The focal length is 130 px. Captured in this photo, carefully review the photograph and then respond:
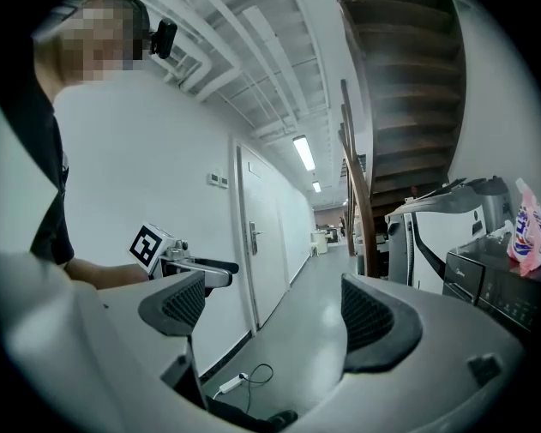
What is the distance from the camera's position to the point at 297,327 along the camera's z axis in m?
1.069

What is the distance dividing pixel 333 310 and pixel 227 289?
123.8 centimetres

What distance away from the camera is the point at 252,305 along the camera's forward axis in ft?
3.634

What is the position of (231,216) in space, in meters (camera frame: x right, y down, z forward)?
(-0.348, 0.000, 1.118)

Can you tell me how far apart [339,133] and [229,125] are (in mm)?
1543

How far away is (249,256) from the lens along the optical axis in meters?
1.196

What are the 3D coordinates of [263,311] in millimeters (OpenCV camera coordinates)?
(-75, 1035, 1233)

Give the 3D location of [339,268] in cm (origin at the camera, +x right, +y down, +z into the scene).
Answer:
(148.0, 112.3, 248.1)

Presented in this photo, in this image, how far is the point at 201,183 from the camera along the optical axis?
2.867ft

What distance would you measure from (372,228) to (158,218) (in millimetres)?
2057

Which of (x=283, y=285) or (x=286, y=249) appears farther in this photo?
(x=286, y=249)

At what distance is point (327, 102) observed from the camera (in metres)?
1.120

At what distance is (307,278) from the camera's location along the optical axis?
236.1cm

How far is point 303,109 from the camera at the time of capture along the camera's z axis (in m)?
1.209

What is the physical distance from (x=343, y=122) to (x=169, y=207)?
220.5cm

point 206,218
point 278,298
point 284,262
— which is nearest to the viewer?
point 206,218

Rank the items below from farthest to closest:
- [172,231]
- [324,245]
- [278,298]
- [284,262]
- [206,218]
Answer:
[324,245] > [284,262] > [278,298] > [206,218] > [172,231]

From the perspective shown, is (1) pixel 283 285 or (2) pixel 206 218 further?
(1) pixel 283 285

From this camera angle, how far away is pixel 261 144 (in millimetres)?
1922

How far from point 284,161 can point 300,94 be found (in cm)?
191.9

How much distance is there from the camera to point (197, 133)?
34.18 inches

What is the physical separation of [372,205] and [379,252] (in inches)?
27.50

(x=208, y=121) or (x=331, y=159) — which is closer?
(x=208, y=121)
